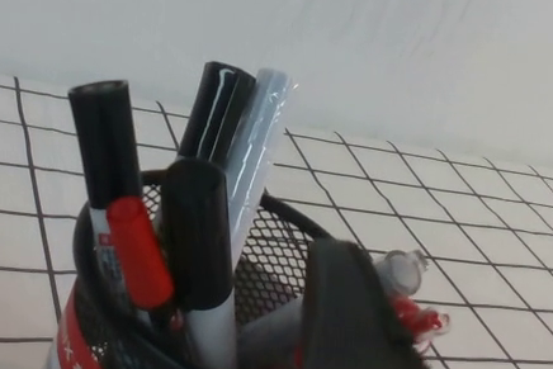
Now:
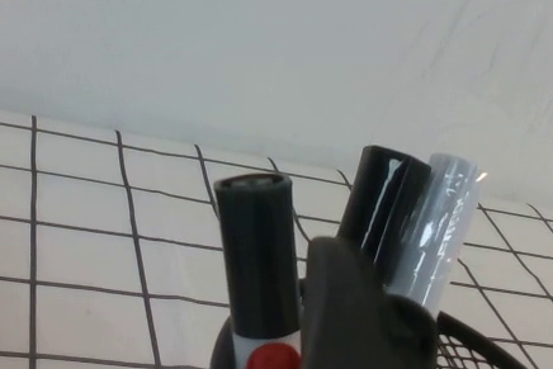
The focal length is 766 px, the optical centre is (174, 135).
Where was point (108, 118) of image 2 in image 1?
[6, 64]
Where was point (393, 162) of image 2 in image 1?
[223, 72]
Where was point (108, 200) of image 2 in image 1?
[6, 137]
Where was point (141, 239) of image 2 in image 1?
[36, 169]
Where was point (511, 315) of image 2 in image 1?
[362, 229]
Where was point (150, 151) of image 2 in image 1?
[46, 95]
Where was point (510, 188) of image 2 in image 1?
[371, 127]
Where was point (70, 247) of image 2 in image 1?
out of view
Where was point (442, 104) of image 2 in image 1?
[310, 51]
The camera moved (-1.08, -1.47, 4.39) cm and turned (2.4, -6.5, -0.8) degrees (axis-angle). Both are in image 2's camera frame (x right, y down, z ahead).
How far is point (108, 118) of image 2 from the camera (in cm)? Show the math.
In image 1: (6, 64)
Lens distortion: small
Without the rotation = (6, 64) rotated by (-2.4, 6.5, 0.8) degrees = (96, 96)
Disparity in y = 96 − 118 = -22 px
Pixels from centre = 96 − 135 = -39 px
Depth = (focal length × move down − pixels from centre × move ahead) / disparity = (766 × (-1.47) − (-39) × 4.39) / (-22) = (-1126.02 − (-171.21)) / (-22) = -954.81 / (-22) = 43.4 cm
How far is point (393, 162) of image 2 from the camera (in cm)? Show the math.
In image 1: (223, 72)
Lens distortion: small
Without the rotation = (223, 72) rotated by (-2.4, 6.5, 0.8) degrees = (312, 105)
Disparity in x = 312 − 393 = -81 px
Pixels from centre = 312 − 174 = 138 px
Depth = (focal length × move right − pixels from centre × move ahead) / disparity = (766 × (-1.08) − 138 × 4.39) / (-81) = (-827.28 − 605.82) / (-81) = -1433.1 / (-81) = 17.7 cm
